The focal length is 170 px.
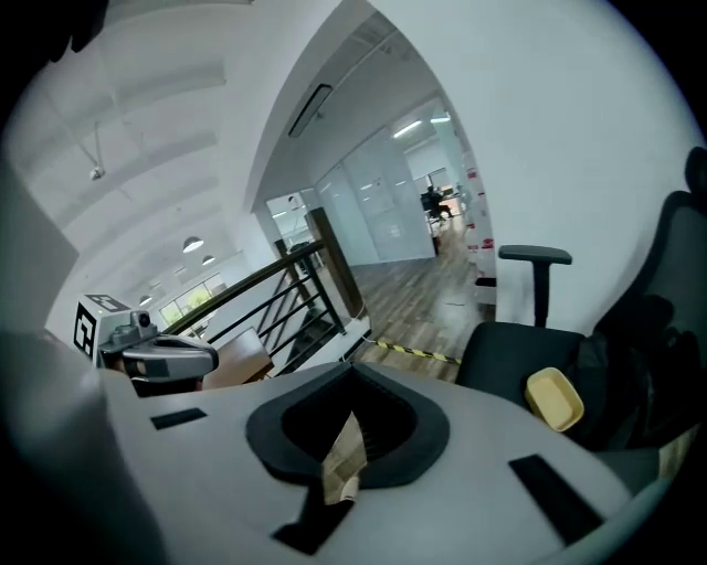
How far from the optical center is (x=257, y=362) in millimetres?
564

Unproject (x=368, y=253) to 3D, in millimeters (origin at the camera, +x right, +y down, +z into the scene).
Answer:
(388, -697, 3844)

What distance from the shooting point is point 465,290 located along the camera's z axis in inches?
62.94

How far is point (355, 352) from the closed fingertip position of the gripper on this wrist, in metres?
1.484

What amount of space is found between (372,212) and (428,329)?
8.483 feet

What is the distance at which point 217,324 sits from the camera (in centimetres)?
198.1

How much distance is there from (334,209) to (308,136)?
5.664ft

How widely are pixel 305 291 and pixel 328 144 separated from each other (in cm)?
295.6

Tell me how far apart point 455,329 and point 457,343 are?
16.2 centimetres

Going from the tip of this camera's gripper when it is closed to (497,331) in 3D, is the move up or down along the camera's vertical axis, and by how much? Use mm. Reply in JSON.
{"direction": "down", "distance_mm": 121}

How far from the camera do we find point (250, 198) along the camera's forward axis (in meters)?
2.400

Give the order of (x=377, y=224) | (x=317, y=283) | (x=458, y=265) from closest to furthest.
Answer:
(x=317, y=283) → (x=458, y=265) → (x=377, y=224)

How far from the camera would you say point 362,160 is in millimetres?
2697

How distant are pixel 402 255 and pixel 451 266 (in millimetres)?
1148

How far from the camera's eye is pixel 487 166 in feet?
1.360

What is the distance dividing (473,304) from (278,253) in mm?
2666

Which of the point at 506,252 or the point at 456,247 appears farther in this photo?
the point at 456,247

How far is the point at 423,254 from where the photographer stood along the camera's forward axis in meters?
2.885

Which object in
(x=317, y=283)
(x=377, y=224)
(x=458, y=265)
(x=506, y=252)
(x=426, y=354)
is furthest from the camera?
(x=377, y=224)

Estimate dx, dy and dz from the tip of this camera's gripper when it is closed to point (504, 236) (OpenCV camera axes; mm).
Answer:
(588, -230, 387)

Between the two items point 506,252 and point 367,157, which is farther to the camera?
point 367,157

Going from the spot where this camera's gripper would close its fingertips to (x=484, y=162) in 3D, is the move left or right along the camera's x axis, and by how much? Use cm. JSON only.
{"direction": "right", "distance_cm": 47.2}

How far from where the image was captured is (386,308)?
194.5cm

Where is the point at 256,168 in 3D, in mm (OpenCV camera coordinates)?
(-1147, -1393, 1627)

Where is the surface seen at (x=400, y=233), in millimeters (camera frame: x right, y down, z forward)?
(914, -935, 3002)

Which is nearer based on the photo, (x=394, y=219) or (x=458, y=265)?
(x=458, y=265)

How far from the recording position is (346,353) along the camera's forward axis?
1423mm
